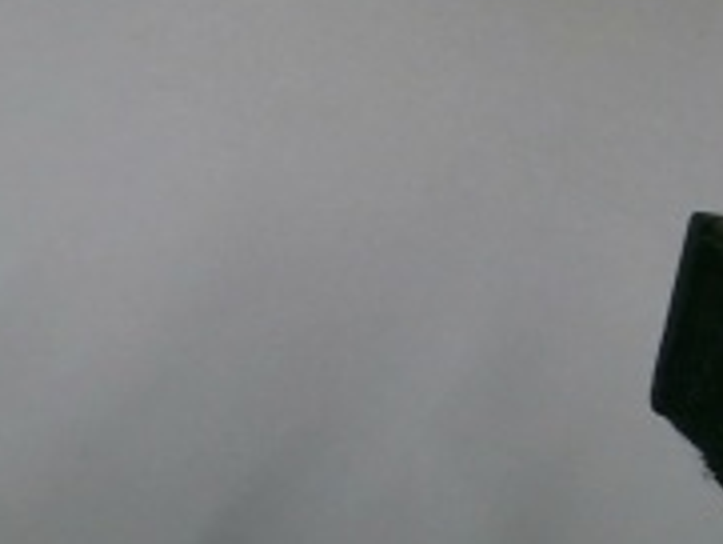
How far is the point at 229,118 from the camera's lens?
19.0 centimetres

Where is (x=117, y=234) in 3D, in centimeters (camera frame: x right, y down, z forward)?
(-4.9, -0.8, 17.1)

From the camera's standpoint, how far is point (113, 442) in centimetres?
14.6

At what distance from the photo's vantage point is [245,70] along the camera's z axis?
199 mm

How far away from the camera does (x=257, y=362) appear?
0.515 ft

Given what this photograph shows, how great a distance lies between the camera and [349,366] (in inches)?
6.22

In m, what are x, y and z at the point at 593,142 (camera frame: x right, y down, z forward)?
(0.046, -0.027, 0.191)

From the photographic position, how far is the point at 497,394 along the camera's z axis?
6.17 inches

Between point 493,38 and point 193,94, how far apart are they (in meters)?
0.070

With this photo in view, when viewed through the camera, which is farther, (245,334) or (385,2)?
(385,2)

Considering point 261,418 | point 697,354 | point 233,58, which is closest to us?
point 697,354

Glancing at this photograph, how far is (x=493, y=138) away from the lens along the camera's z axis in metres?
0.190

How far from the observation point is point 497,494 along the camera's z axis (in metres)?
0.147

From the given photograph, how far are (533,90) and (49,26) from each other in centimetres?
11.7

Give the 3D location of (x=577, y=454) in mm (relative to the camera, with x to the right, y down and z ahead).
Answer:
(33, 29, 152)

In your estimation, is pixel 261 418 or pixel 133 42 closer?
pixel 261 418

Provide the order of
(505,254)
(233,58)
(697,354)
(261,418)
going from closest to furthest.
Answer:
1. (697,354)
2. (261,418)
3. (505,254)
4. (233,58)

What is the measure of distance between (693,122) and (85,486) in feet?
0.463

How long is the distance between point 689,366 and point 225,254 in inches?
3.75

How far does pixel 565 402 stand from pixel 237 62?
4.08 inches

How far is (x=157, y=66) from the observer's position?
7.83 inches
